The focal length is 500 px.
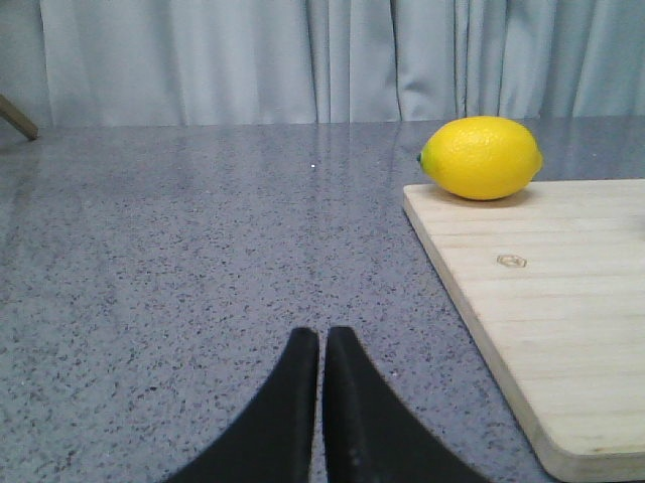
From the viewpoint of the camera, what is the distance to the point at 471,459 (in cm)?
19.6

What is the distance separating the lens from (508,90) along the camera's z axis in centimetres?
72.9

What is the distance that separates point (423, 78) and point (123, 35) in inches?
16.09

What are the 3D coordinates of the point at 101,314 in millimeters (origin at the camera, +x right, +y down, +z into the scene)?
(-128, 54, 289)

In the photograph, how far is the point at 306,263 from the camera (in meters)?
0.342

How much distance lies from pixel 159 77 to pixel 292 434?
2.270 ft

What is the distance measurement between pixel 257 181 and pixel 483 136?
226 mm

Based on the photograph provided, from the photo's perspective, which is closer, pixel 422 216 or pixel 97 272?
pixel 97 272

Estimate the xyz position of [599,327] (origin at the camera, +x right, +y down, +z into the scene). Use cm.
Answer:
(13.4, 5.2, 24.3)

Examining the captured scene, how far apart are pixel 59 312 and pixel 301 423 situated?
264mm

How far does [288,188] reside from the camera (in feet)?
1.567

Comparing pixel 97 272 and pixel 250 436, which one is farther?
pixel 97 272

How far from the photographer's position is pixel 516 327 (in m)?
0.244

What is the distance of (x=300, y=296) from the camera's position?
303mm

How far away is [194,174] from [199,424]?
0.341 metres

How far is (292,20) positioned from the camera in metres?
0.665

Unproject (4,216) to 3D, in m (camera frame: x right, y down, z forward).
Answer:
(-0.266, -0.004, 0.419)

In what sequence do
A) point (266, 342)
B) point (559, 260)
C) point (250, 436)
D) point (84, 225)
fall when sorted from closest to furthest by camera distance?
point (250, 436), point (266, 342), point (559, 260), point (84, 225)

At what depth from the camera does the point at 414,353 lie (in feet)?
0.833

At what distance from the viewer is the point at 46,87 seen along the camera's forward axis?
0.678 meters

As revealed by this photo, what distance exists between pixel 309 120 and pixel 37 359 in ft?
1.748

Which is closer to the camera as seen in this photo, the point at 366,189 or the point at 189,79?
the point at 366,189

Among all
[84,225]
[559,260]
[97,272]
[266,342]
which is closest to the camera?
[266,342]
